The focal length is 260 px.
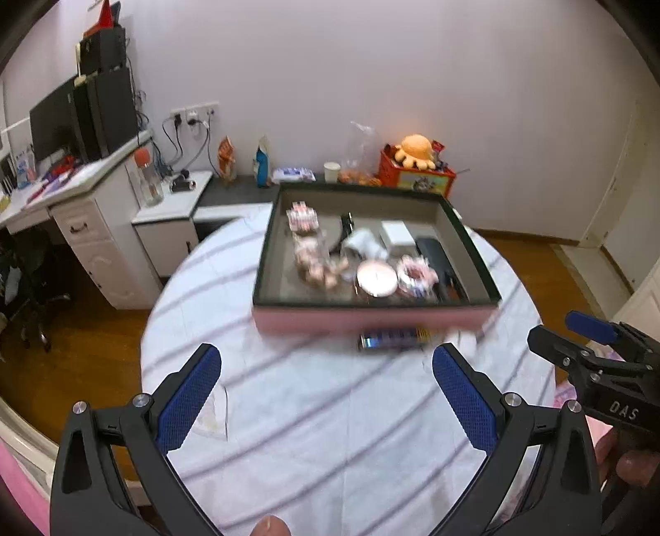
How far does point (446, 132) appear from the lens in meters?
1.10

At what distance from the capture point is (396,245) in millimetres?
354

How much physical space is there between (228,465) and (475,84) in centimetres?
156.8

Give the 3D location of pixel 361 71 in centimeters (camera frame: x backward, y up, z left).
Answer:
(-86.8, 86.3, -14.4)

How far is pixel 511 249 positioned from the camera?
163.8cm

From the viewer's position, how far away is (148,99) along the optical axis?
0.78m

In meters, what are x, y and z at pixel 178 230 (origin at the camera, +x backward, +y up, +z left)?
(-0.915, 0.157, 0.622)

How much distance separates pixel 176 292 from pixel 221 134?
40.23 inches

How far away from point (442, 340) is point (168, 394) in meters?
0.29

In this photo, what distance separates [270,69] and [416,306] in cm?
111.1

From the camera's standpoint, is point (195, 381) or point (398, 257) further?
point (398, 257)

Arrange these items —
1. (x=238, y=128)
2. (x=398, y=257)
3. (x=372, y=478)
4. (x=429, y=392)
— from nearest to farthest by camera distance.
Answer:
(x=372, y=478)
(x=429, y=392)
(x=398, y=257)
(x=238, y=128)

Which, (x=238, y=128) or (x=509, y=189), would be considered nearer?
(x=238, y=128)

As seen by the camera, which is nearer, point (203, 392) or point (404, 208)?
point (203, 392)

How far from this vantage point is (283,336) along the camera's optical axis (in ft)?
0.87

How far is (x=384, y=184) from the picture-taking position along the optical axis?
3.819 ft

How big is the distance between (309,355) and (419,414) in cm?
13.1

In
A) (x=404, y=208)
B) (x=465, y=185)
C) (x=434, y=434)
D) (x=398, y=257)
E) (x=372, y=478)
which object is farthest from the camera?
(x=465, y=185)

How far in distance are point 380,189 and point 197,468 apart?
1.474 feet

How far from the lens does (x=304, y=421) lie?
204 millimetres

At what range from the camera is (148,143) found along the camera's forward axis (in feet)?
2.94

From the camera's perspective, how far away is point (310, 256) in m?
0.29

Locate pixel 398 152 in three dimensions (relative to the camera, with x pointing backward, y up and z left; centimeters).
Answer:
(-104.8, 52.6, -31.4)
